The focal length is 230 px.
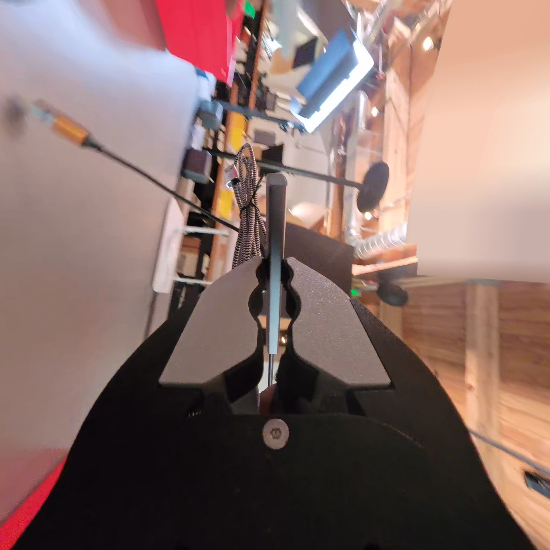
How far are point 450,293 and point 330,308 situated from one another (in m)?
3.369

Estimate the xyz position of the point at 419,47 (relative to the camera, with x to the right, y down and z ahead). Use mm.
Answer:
(2409, -3799, 3847)

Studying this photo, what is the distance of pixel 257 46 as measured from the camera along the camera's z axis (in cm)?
210.7

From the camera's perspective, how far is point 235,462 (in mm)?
46

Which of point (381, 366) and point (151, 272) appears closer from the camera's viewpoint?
point (381, 366)

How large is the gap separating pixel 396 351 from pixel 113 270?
0.366m

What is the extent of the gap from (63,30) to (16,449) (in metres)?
0.351

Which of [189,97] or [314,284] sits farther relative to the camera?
[189,97]

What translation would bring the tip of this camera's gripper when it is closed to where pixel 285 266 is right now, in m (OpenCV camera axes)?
(0.006, 0.004, -0.026)

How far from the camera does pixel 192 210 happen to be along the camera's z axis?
2.262 m

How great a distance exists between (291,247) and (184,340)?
62.3 centimetres

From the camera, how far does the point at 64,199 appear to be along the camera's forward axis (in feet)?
0.691

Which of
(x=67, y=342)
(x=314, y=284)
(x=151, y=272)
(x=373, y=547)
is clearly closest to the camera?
(x=373, y=547)

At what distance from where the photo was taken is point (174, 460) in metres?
0.046

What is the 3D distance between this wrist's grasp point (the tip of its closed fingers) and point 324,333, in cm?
7.3

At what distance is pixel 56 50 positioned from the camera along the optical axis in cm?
17.7

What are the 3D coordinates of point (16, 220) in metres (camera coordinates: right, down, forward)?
(-0.188, -0.040, 0.168)

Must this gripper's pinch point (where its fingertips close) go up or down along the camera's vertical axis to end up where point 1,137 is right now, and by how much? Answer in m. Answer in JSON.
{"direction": "up", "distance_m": 0.080}

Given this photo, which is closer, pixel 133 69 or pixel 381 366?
pixel 381 366

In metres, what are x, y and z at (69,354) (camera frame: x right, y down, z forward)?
(-0.227, 0.088, 0.255)

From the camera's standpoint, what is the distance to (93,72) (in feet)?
0.722

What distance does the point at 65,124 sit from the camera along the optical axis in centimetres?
18.0

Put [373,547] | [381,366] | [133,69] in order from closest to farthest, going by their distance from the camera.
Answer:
1. [373,547]
2. [381,366]
3. [133,69]

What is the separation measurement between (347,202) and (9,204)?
4142 mm

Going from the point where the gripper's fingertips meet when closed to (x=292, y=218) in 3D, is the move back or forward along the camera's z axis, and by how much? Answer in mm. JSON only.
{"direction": "forward", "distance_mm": 561}

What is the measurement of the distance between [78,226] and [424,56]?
18.260 feet

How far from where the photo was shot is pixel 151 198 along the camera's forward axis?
0.422 meters
